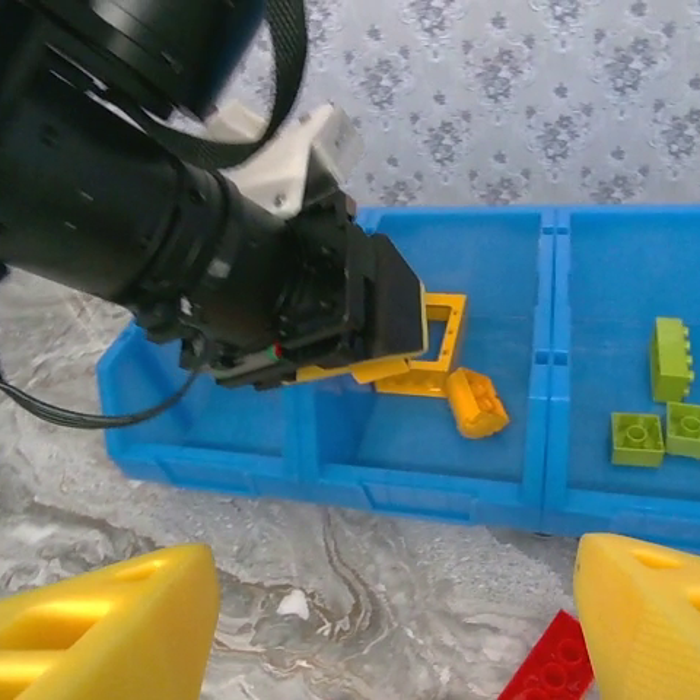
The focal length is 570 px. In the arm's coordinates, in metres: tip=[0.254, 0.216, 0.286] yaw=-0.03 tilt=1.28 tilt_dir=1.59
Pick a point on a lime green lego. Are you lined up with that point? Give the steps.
Lime green lego: at (638, 445)
Spot straight below the gripper: below the image
Offset right in the image: about 0.130 m
Offset up in the image: about 0.199 m
Image right, in the arm's axes = (cos(yaw), sin(yaw)) = (cos(-0.03), sin(-0.03)) = (1.000, -0.030)
Image up, in the arm's axes = (-sin(yaw), cos(yaw)) = (0.030, 1.000)
Move = offset right * image right + offset up * image up = 0.130 * (1.000, -0.030) + 0.199 * (0.030, 1.000) = (0.136, 0.195) m
Target = tip + move = (0.254, 0.216) + (0.136, 0.195) = (0.390, 0.411) m
Distance to move = sqrt(0.136^2 + 0.195^2) = 0.238 m
Lined up (within 0.02 m)? 0.238 >= 0.02, so no
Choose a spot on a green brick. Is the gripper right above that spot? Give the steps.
Green brick: at (670, 349)
Spot straight below the gripper: below the image
Offset right in the image: about 0.175 m
Offset up in the image: about 0.271 m
Image right, in the arm's axes = (cos(yaw), sin(yaw)) = (cos(-0.03), sin(-0.03)) = (1.000, -0.030)
Image up, in the arm's axes = (-sin(yaw), cos(yaw)) = (0.030, 1.000)
Move = offset right * image right + offset up * image up = 0.175 * (1.000, -0.030) + 0.271 * (0.030, 1.000) = (0.183, 0.266) m
Target = tip + move = (0.254, 0.216) + (0.183, 0.266) = (0.437, 0.482) m
Distance to move = sqrt(0.183^2 + 0.266^2) = 0.323 m
Lined up (within 0.02 m)? 0.323 >= 0.02, so no
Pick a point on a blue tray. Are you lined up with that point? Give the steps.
Blue tray: at (566, 285)
Spot straight below the gripper: below the image
Offset right in the image: about 0.094 m
Offset up in the image: about 0.265 m
Image right, in the arm's axes = (cos(yaw), sin(yaw)) = (cos(-0.03), sin(-0.03)) = (1.000, -0.030)
Image up, in the arm's axes = (-sin(yaw), cos(yaw)) = (0.030, 1.000)
Move = offset right * image right + offset up * image up = 0.094 * (1.000, -0.030) + 0.265 * (0.030, 1.000) = (0.102, 0.262) m
Target = tip + move = (0.254, 0.216) + (0.102, 0.262) = (0.356, 0.478) m
Distance to move = sqrt(0.102^2 + 0.262^2) = 0.281 m
Lined up (within 0.02 m)? 0.281 >= 0.02, so no
